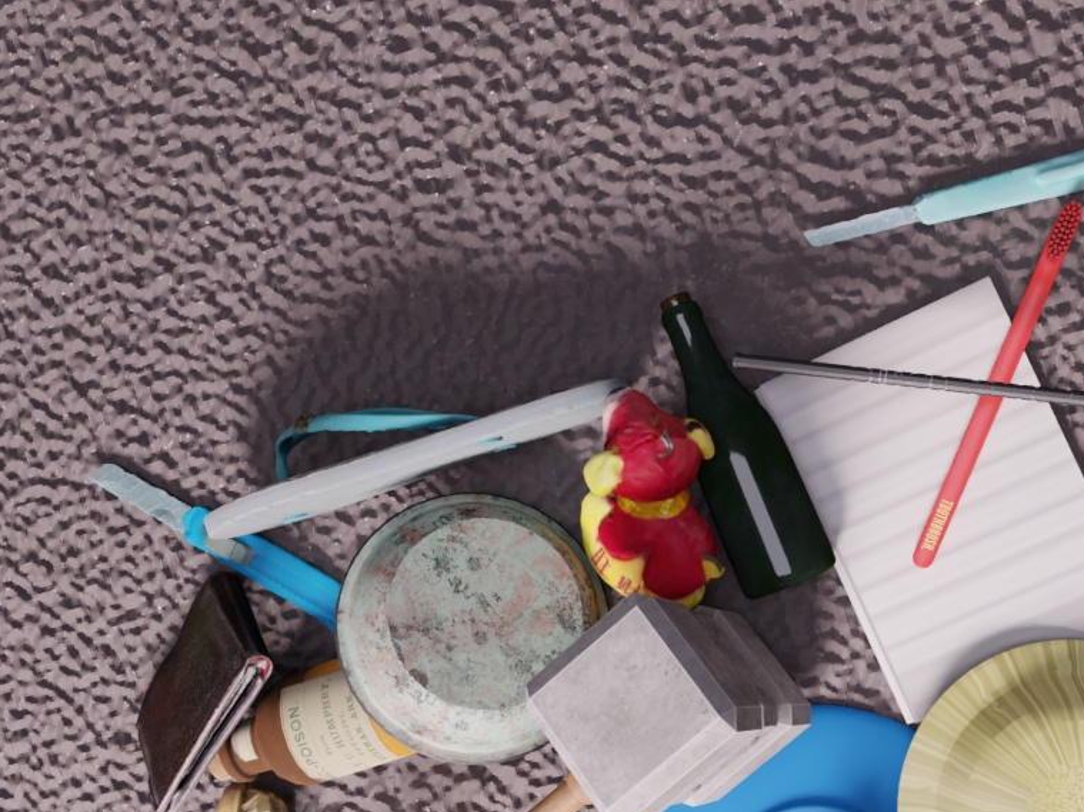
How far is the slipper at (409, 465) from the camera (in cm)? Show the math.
Edges: (204, 530), (614, 398)
True size across the line of sight ≈ 24.5 cm
Apparent size = √((614 − 204)² + (530 − 398)²) = 431 px
Focal length ≈ 1310 px
Distance = focal length × true size ÷ apparent size = 1310 × 24.5 ÷ 431 = 74.5 cm
